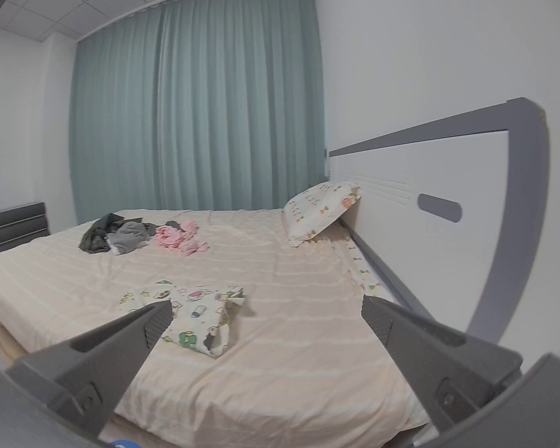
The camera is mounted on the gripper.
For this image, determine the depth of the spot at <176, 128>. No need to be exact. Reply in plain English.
As far as I can tell, the spot at <176, 128> is 1.8 m from the camera.
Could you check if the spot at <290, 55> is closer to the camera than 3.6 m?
Yes
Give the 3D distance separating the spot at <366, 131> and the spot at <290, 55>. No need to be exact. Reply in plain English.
Taking depth into account, the spot at <366, 131> and the spot at <290, 55> are 1.5 m apart.
